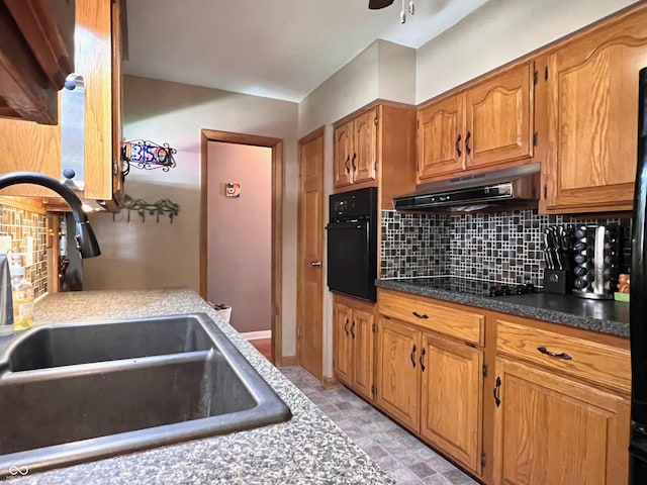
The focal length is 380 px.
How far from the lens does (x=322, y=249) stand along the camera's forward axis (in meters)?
3.19

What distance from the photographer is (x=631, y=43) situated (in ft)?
4.89

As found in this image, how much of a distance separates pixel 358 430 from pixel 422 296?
0.96 meters

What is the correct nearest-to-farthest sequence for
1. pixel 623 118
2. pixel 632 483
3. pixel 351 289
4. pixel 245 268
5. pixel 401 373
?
1. pixel 632 483
2. pixel 623 118
3. pixel 401 373
4. pixel 351 289
5. pixel 245 268

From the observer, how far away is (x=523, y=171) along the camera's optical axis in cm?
190

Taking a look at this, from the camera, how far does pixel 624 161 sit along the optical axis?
1.51 m

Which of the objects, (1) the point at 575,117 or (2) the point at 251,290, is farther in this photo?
(2) the point at 251,290

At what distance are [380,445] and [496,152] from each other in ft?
5.81

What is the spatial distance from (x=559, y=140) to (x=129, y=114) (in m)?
2.97

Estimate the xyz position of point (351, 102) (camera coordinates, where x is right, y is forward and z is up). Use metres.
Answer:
(0.20, 2.79, 1.03)

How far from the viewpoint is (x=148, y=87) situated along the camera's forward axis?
10.1ft

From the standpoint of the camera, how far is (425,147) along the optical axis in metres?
2.55

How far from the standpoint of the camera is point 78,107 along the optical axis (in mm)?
1114

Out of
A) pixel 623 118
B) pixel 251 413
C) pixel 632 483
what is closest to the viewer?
pixel 251 413

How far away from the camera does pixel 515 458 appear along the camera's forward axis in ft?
5.20

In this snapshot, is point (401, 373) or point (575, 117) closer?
point (575, 117)

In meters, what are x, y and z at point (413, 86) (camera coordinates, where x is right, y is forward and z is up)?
(0.62, 2.61, 1.07)

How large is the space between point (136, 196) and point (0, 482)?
2.94 m

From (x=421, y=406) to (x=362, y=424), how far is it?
0.49 meters

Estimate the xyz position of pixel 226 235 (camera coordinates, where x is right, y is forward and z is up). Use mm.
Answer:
(-1126, 4434, 77)

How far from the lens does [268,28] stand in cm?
237

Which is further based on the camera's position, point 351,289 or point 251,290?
point 251,290

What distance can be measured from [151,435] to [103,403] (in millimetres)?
448
